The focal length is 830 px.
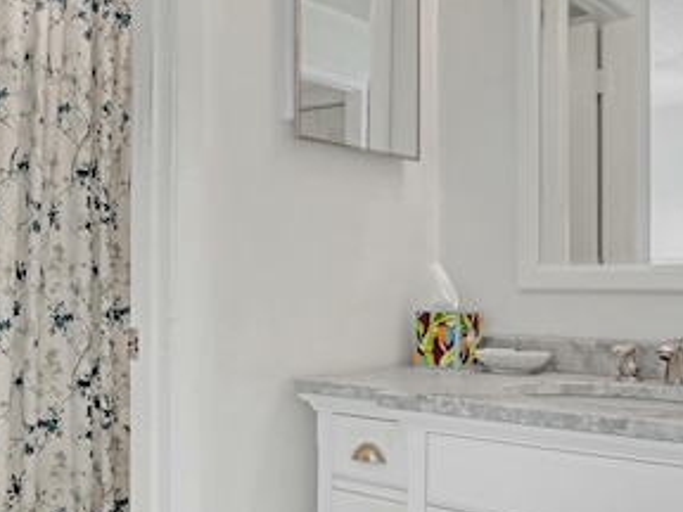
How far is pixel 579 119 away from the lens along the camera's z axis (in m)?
1.96

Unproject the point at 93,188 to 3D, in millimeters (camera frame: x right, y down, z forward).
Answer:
(-784, -212, 2613)

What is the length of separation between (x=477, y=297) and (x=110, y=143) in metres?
1.30

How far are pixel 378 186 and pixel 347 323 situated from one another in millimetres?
346

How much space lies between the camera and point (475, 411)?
145 cm

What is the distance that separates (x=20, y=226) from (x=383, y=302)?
1.18 meters

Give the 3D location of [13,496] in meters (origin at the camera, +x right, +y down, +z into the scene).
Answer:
(-0.99, 0.72, 2.44)

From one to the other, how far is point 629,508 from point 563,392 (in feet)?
1.41

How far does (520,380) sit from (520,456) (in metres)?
0.37

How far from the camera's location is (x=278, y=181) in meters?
1.75

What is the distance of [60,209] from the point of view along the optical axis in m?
2.54

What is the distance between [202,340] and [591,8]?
3.87ft

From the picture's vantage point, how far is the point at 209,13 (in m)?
1.61

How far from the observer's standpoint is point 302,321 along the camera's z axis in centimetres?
179

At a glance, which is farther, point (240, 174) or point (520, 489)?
point (240, 174)

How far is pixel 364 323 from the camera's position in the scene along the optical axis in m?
1.94

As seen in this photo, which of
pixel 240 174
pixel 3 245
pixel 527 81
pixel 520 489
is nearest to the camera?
pixel 520 489

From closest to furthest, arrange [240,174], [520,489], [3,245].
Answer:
1. [520,489]
2. [240,174]
3. [3,245]

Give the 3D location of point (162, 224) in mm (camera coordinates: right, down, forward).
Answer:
(-338, -59, 1556)

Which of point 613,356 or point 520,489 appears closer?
point 520,489

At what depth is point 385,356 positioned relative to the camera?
200 cm

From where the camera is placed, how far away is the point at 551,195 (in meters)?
1.99

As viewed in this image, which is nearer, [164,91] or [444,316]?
[164,91]
